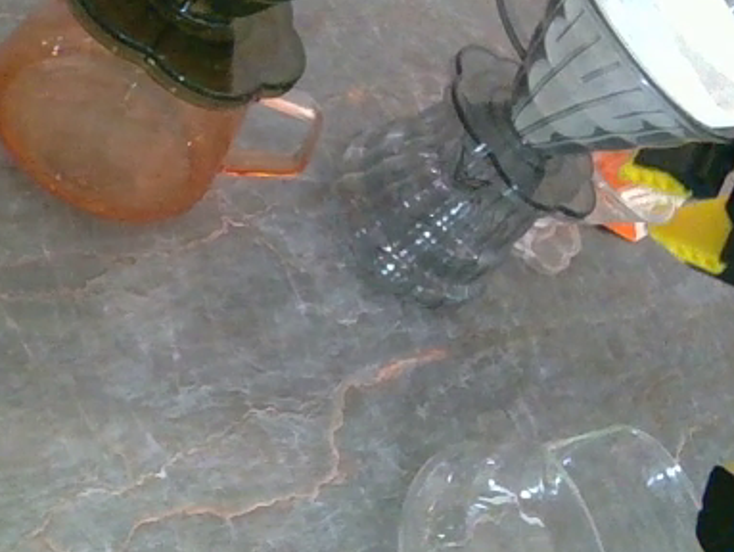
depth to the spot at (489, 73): 35.3 cm
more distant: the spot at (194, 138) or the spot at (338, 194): the spot at (338, 194)
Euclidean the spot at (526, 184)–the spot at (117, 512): 21.0 cm
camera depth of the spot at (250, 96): 25.6 cm
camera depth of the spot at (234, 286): 33.5 cm
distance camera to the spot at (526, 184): 33.2 cm
